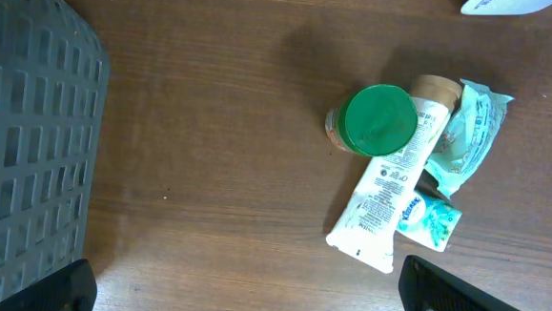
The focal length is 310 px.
On which side, left or right, of the fingers is the grey basket at <27, 68>?
left

Where along the depth axis is the green-lidded jar at <370, 125>, counting from the camera? A rough figure will do.
278mm

How far does the camera sit from the green packet at <463, 145>? A rough figure will do.
319mm

